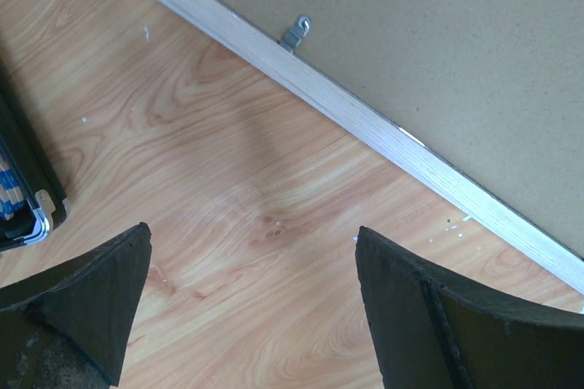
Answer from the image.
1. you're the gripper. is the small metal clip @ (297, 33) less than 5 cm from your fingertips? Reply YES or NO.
NO
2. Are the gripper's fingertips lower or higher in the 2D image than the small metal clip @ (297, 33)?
lower
